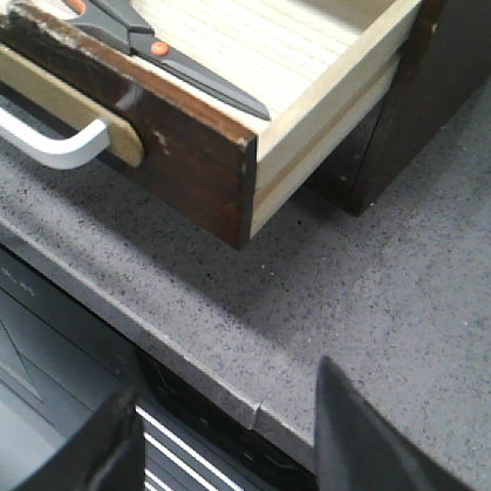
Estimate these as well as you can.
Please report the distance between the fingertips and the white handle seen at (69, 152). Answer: Around 187 millimetres to the white handle seen at (69, 152).
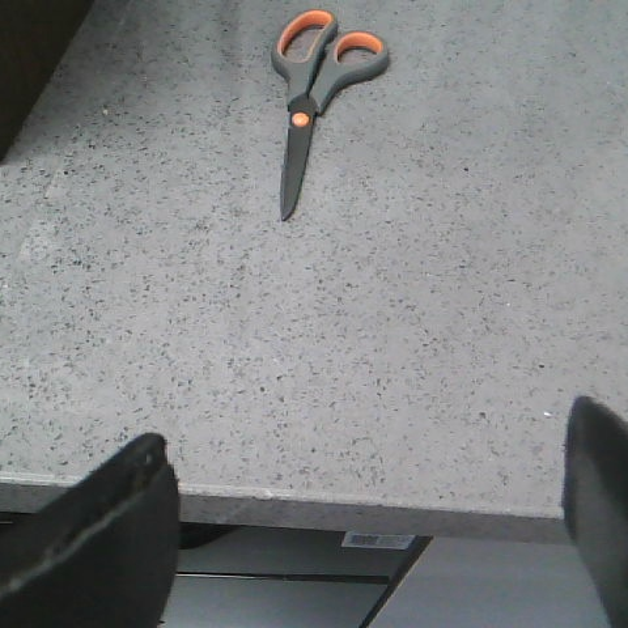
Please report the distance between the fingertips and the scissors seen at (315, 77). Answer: Around 371 millimetres to the scissors seen at (315, 77).
